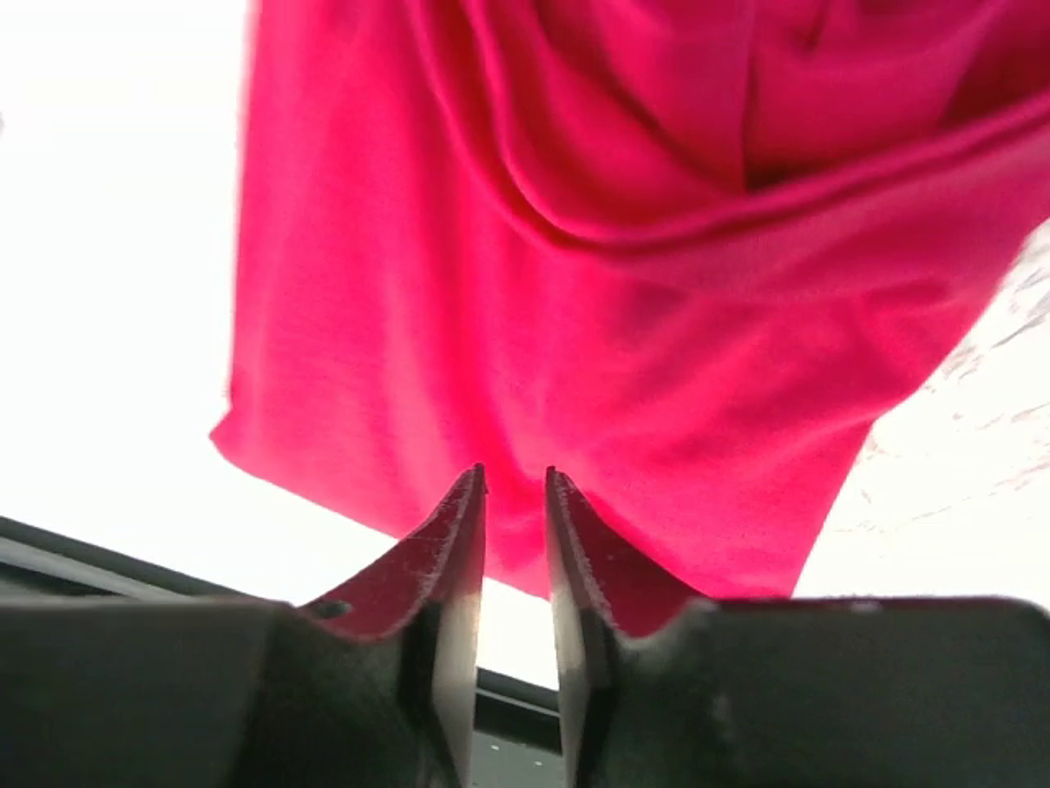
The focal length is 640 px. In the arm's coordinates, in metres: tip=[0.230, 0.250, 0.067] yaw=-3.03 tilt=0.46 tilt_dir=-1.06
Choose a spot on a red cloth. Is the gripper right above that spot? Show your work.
Red cloth: pixel (643, 247)
Spot straight below the gripper: (539, 414)
Gap right in the picture ≈ 0.025 m
Gap up in the picture ≈ 0.055 m
Picture right, in the arm's axes = (cos(yaw), sin(yaw)) = (cos(-3.03), sin(-3.03)) = (-0.994, -0.111)
Picture up, in the arm's axes = (-sin(yaw), cos(yaw)) = (0.111, -0.994)
Move = gap right × picture right + gap up × picture up = 0.025 × (-0.994, -0.111) + 0.055 × (0.111, -0.994) = (-0.019, -0.057) m
New position = tip + move = (0.230, 0.250) + (-0.019, -0.057) = (0.211, 0.193) m
Distance to move = √((-0.019)² + (-0.057)²) = 0.060 m
Lined up (within 0.02 m)? 0.060 ≥ 0.02, so no
